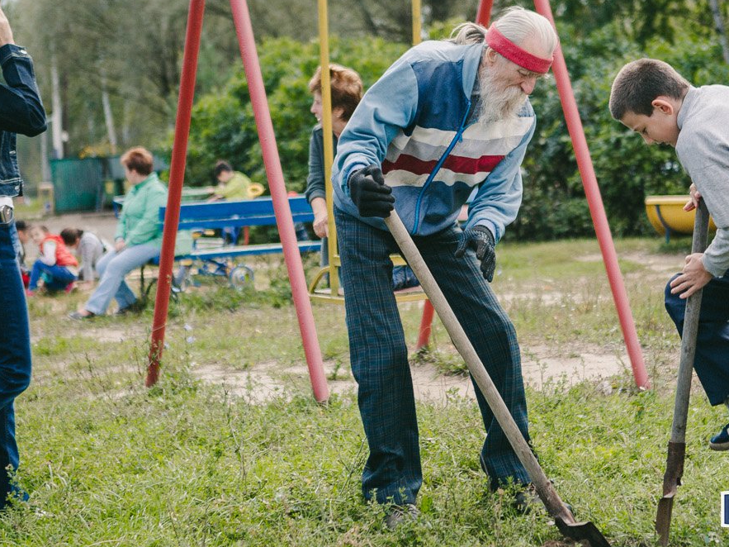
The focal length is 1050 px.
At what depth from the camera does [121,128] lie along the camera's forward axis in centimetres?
5152

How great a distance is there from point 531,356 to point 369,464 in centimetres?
263

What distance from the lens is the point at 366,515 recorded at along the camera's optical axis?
138 inches

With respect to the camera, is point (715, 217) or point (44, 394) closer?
point (715, 217)

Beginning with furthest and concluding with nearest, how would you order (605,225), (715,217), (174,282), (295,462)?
(174,282) → (605,225) → (295,462) → (715,217)

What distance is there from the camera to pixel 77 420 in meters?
5.11

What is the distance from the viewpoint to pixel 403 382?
11.4 ft

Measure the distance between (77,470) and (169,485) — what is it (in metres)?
0.52

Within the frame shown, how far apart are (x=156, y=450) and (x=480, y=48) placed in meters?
2.20

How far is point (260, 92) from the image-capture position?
5167mm

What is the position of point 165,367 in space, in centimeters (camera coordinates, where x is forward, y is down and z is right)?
(576, 50, -106)

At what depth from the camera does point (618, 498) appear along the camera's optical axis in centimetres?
354

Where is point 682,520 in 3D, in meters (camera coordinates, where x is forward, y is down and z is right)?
(3.35, 0.79, 1.02)

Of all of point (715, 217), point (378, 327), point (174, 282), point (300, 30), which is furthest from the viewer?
point (300, 30)

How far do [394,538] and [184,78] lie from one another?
9.61 ft

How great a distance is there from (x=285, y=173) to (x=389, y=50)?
2.66 meters

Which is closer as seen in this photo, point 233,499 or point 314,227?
point 233,499

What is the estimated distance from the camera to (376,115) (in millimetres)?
3335

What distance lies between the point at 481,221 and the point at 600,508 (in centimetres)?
103

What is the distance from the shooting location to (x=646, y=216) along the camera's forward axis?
12849 mm

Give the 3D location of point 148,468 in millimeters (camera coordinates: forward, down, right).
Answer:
(4230, 761, -845)

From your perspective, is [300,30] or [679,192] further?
[300,30]

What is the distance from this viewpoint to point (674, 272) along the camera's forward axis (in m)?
9.21
